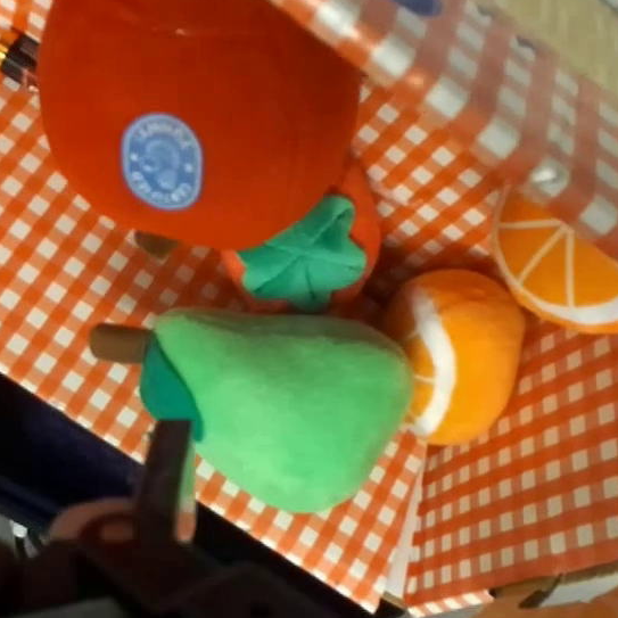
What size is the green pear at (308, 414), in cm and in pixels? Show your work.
Physical size ≈ 8.5 cm
Edges: (141, 383), (399, 431)
Size in pixels = sqrt((399 - 141)^2 + (431 - 383)^2) = 262 px
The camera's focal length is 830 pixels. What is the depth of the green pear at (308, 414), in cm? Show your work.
Distance = focal length * physical size / size in pixels = 830 * 8.5 / 262 = 26.9 cm
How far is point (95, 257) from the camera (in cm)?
28.6
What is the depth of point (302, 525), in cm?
31.3
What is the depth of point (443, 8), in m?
0.15
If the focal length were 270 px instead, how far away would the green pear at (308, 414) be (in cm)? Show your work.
Distance = focal length * physical size / size in pixels = 270 * 8.5 / 262 = 8.8 cm
